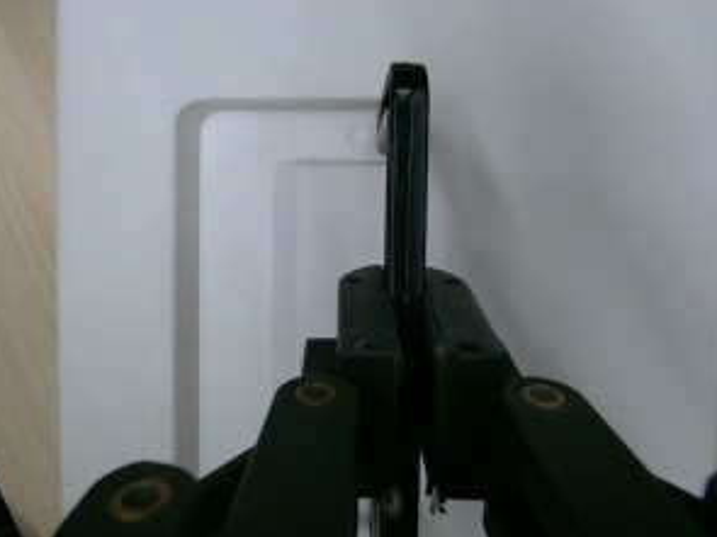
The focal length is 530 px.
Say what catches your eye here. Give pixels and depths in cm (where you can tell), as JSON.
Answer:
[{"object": "lid", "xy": [584, 198]}, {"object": "thin black handle", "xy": [404, 161], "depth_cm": 9.1}]

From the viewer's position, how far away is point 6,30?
0.233 meters

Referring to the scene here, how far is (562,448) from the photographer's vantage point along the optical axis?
63mm

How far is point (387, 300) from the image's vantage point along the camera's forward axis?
0.096m

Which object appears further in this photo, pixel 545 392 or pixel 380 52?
pixel 380 52

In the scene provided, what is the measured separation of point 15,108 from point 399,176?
22.2 cm

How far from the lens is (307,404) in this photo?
71 mm

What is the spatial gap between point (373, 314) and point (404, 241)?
0.014 m

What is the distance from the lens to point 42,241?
0.762ft

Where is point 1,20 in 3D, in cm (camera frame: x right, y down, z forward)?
(-16.2, -11.2, 23.3)

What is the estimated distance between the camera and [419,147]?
0.091 m

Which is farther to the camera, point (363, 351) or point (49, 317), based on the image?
point (49, 317)

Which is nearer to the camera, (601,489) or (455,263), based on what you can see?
(601,489)

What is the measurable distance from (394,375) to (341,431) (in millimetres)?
15

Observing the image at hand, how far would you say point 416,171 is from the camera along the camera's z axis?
3.60 inches

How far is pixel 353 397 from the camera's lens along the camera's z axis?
2.82 inches

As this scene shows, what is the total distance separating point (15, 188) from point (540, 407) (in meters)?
0.246

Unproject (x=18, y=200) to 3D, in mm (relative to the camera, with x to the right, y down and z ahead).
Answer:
(-153, -31, 232)
